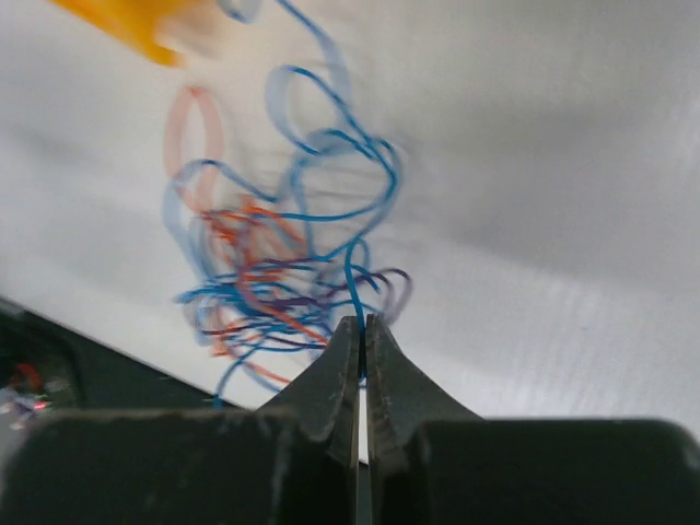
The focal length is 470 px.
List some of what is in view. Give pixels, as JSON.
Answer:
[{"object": "blue cable", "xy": [350, 287]}]

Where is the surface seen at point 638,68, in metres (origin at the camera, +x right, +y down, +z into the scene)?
(0.084, -0.057, 0.134)

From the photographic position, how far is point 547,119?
15.1 cm

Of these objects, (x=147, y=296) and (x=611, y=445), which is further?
(x=147, y=296)

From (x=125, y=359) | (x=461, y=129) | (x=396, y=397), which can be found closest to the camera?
(x=396, y=397)

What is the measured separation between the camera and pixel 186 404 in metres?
0.324

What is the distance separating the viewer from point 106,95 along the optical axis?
246 mm

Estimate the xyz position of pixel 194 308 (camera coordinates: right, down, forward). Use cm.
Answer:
(-9.1, 2.7, 27.9)

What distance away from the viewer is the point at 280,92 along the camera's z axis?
0.642ft

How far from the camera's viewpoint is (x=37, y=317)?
15.10 inches

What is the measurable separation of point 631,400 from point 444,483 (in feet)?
0.582

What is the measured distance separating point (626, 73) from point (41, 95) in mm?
292

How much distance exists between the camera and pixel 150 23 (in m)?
0.170

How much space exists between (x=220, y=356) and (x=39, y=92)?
18.1 centimetres

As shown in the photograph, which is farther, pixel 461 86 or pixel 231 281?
pixel 231 281

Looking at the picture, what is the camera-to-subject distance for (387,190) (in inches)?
7.43

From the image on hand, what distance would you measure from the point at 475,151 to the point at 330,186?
6.3 cm

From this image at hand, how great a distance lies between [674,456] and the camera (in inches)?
1.18
